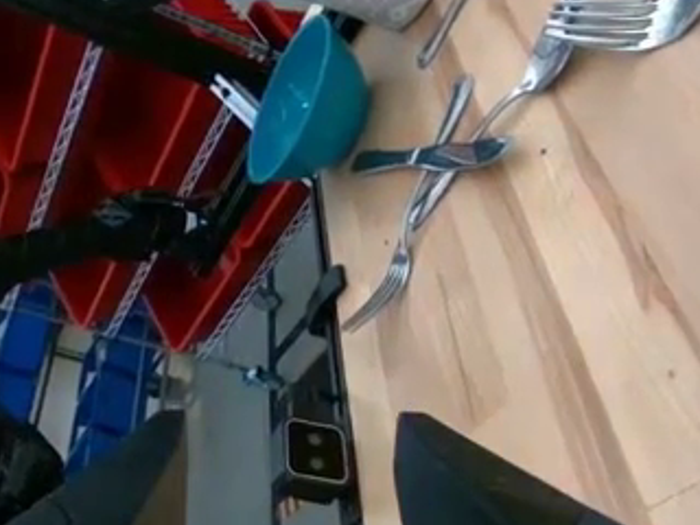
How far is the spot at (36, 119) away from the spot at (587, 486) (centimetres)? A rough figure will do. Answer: The distance is about 170 cm.
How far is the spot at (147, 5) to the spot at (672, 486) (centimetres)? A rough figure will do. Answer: About 59 cm apart.
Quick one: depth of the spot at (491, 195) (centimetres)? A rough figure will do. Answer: 44 cm, roughly.
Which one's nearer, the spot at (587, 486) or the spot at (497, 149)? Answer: The spot at (587, 486).
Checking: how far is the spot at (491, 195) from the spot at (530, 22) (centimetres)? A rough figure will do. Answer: Best guess: 11 cm.
